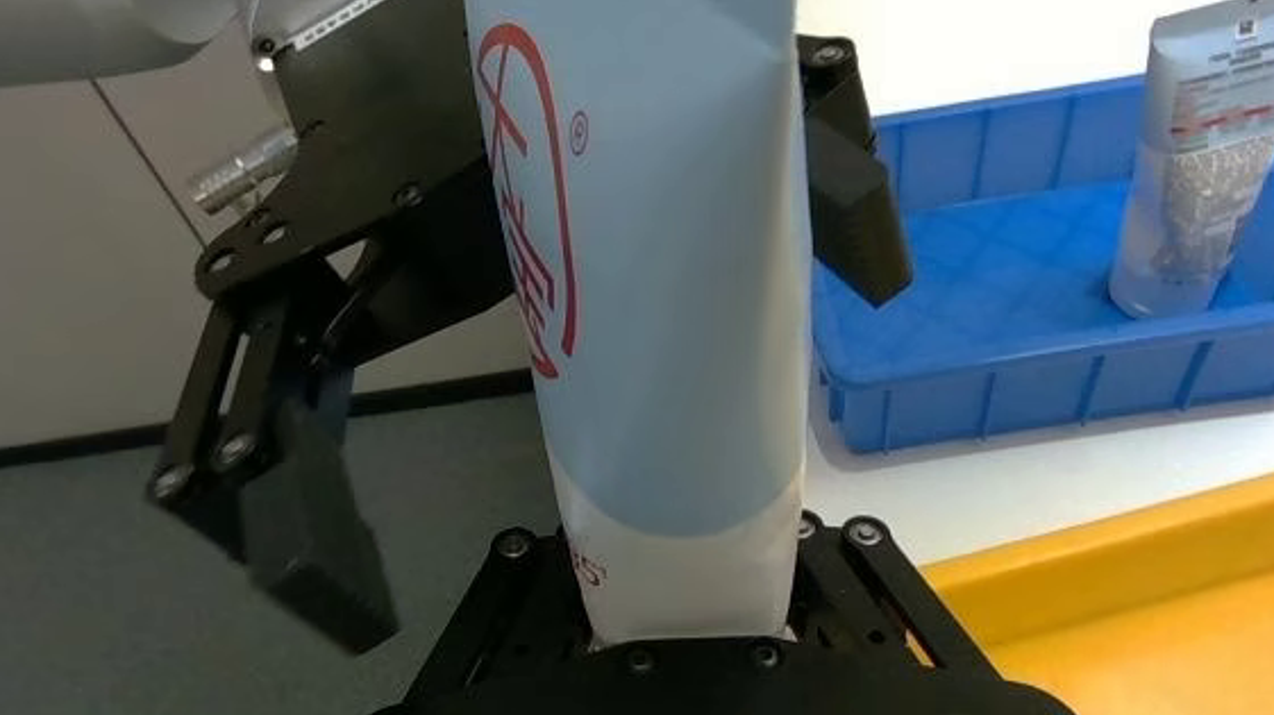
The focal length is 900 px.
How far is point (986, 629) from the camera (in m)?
0.337
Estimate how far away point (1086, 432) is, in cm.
41.9
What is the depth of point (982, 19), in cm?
65.6
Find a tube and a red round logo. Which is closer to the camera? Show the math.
Tube: pixel (1231, 57), depth ≈ 35.0 cm
Red round logo: pixel (521, 119), depth ≈ 10.1 cm
Comparison: 10.1 < 35.0
Answer: red round logo
